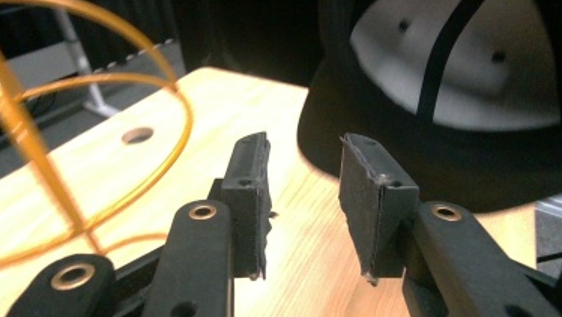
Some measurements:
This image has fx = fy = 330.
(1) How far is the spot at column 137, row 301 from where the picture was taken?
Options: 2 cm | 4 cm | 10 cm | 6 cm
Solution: 6 cm
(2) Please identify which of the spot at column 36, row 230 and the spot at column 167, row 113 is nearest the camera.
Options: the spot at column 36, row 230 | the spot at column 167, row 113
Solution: the spot at column 36, row 230
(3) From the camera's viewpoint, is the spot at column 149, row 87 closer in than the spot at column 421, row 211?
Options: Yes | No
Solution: No
